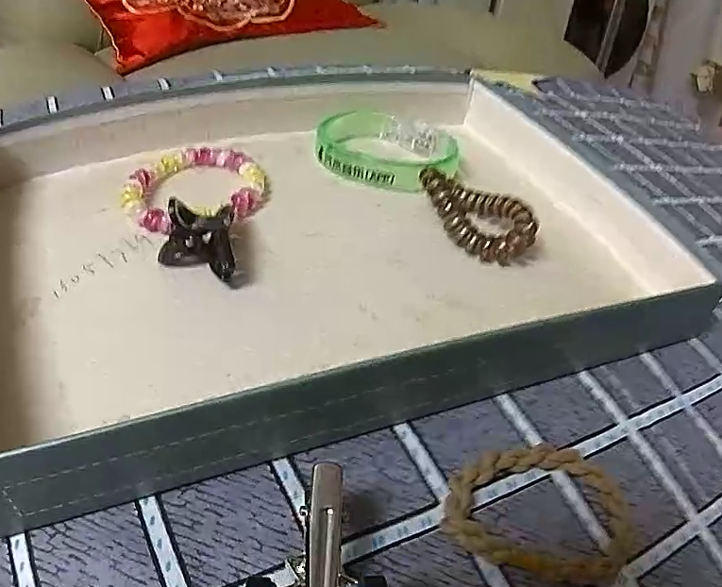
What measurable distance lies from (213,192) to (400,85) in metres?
0.145

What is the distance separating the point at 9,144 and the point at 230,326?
0.170m

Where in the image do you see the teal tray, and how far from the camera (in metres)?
(312, 412), 0.150 metres

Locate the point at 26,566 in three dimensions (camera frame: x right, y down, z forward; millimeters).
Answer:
(-88, 67, 122)

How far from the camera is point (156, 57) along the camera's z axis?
745mm

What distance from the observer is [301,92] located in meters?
0.315

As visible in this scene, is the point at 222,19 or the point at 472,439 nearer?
the point at 472,439

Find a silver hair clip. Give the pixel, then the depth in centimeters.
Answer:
[322, 517], 12.7 centimeters

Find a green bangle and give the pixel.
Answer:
(386, 149)

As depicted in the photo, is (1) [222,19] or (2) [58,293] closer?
(2) [58,293]

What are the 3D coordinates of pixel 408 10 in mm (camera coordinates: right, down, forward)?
(95, -548, 1023)

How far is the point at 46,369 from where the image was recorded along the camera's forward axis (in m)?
0.170

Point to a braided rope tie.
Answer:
(538,527)

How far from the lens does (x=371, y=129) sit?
32.8cm

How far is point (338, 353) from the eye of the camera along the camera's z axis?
0.629 ft

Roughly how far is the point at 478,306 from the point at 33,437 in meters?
0.163

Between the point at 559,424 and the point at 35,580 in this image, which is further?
the point at 559,424

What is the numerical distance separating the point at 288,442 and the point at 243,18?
800mm

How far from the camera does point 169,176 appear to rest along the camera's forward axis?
0.883 feet

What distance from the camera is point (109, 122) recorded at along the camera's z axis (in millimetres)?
274

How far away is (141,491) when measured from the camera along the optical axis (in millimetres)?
140

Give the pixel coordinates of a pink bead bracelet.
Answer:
[195,190]

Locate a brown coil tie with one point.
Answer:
[480,215]
